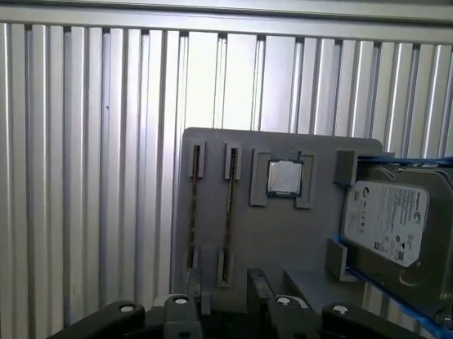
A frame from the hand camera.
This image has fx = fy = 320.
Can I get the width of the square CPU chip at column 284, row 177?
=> 32 mm
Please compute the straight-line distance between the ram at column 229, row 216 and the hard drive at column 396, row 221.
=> 150 mm
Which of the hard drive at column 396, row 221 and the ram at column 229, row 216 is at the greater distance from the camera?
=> the ram
